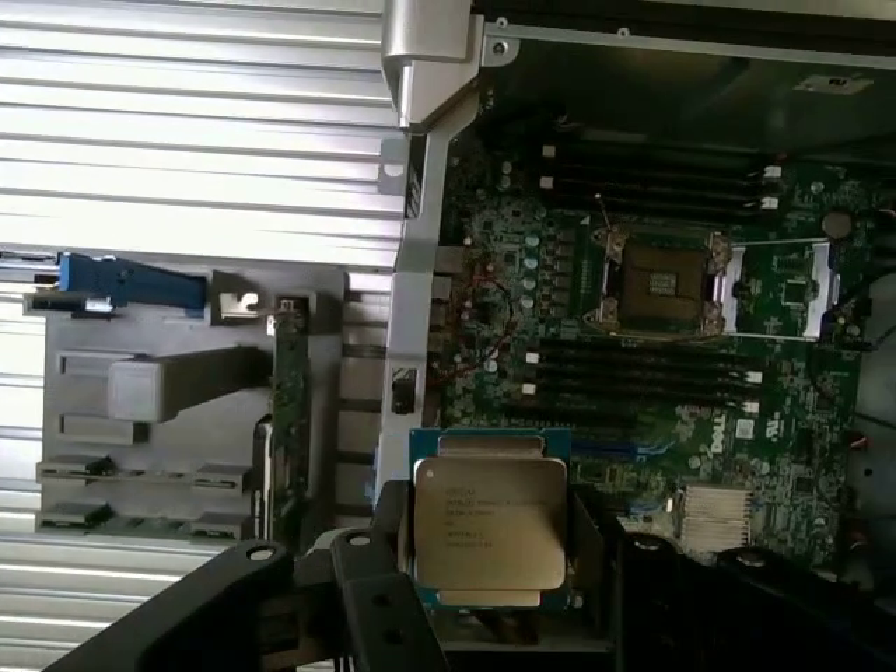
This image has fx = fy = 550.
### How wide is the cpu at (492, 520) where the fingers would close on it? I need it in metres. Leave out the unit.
0.038

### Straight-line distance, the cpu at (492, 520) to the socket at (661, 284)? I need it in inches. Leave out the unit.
11.4

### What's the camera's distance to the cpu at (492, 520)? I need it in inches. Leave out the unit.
5.3

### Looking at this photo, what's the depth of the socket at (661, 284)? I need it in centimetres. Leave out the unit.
37.6

